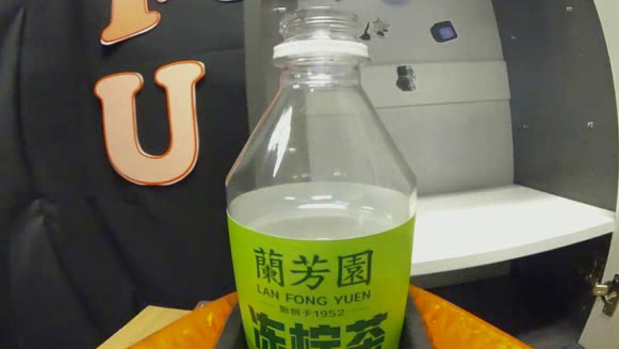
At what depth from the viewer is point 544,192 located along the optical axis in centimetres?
41.7

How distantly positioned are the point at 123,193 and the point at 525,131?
869 mm

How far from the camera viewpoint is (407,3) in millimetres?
505

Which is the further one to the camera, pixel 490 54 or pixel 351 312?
pixel 490 54

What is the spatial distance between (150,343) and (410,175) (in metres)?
0.11

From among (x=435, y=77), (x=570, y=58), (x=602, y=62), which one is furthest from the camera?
(x=435, y=77)

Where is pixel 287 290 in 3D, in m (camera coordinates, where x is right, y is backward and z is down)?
(-0.007, -0.094, 0.039)

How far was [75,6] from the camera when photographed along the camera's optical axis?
0.69 meters

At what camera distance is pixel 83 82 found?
0.71 metres

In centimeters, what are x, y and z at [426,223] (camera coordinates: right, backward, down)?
(13.3, -37.1, 6.6)

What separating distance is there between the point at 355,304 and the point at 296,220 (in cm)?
3.4

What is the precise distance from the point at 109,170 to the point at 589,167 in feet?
3.10

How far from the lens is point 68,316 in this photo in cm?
73.2

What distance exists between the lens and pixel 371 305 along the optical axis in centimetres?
9.6

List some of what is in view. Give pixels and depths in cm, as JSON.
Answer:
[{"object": "cabinet", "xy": [430, 68], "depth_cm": 49.9}, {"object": "lemon tea bottle", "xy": [322, 250], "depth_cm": 8.9}]

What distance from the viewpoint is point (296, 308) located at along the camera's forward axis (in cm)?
9.4

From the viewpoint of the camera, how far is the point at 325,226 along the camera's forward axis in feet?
0.30

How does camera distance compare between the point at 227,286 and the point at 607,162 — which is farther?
the point at 227,286
